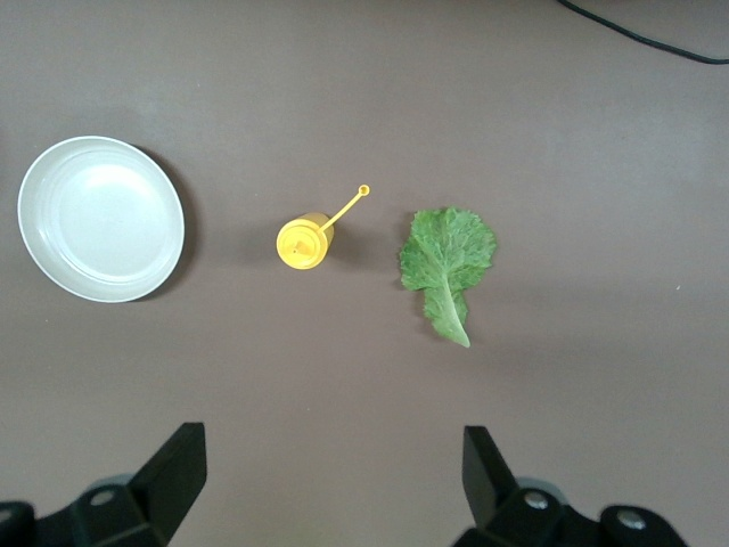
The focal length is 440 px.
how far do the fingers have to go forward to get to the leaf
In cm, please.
38.1 cm
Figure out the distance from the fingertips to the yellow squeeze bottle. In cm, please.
25.9 cm
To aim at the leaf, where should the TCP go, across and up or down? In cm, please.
right: 11.4 cm, then up: 5.0 cm
